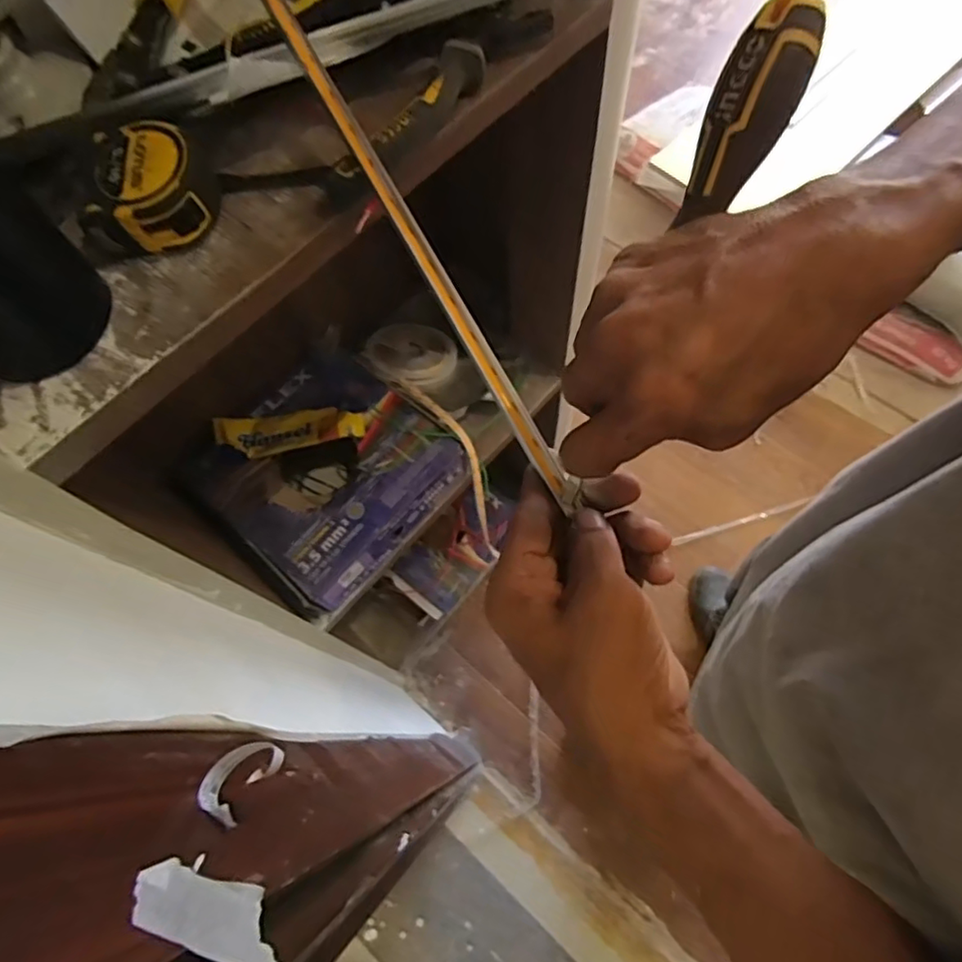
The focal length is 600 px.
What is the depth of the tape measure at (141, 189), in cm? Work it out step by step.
Endpoints: (84, 190), (220, 190)
Actual size ≈ 7.7 cm
Apparent size = 220 - 84 = 136 px
Depth = focal length × actual size / apparent size = 600 × 7.7 / 136 = 34.0 cm
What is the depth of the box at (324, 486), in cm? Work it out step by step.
Endpoints: (422, 412), (262, 577)
Actual size ≈ 29.5 cm
Apparent size = √((422 - 262)² + (577 - 412)²) = 230 px
Depth = focal length × actual size / apparent size = 600 × 29.5 / 230 = 77.0 cm
